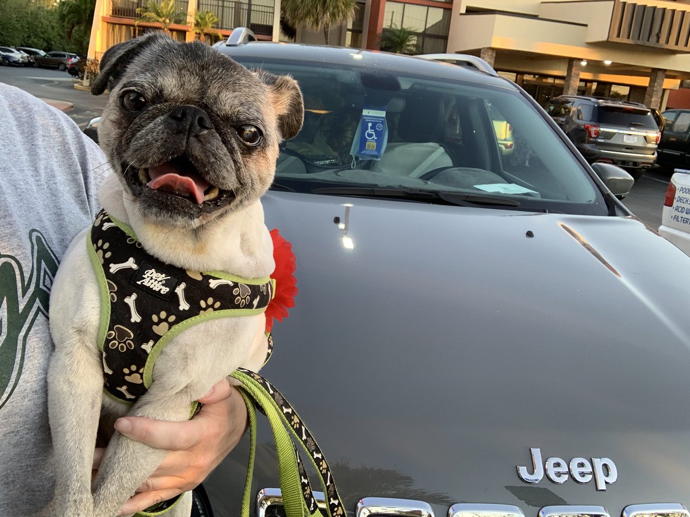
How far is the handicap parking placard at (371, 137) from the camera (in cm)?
329.7
